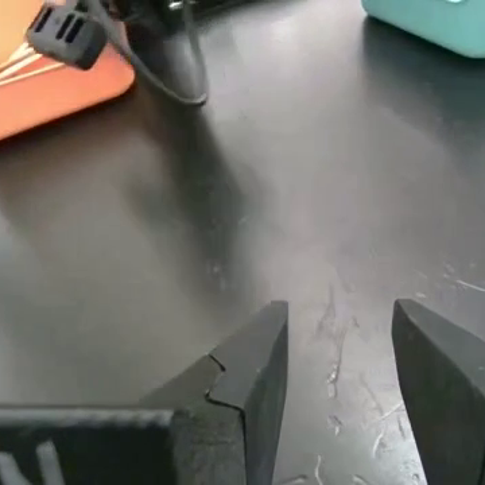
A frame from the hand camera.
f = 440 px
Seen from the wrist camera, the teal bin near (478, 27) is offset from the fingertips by 5.5 inches to the right.
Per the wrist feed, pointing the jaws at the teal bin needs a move up.
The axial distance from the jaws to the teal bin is 12.2 inches.
